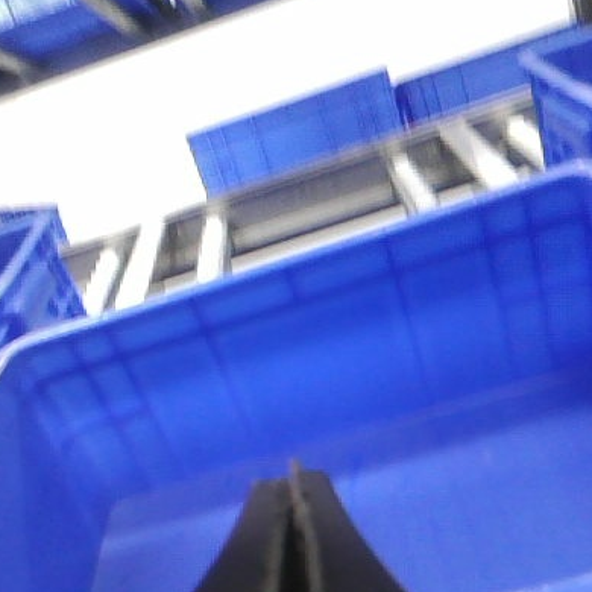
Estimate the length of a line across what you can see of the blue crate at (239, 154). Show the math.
Physical size ≈ 41.7 cm
Edge pixels: (197, 167), (394, 101)
Size in pixels = sqrt((394 - 197)^2 + (167 - 101)^2) = 208 px
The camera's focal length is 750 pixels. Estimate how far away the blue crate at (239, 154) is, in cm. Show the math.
Distance = focal length * physical size / size in pixels = 750 * 41.7 / 208 = 150.4 cm
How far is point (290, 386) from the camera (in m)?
0.555
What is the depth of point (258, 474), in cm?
57.6
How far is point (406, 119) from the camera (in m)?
1.808
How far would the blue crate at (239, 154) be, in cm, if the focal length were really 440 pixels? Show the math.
Distance = focal length * physical size / size in pixels = 440 * 41.7 / 208 = 88.2 cm
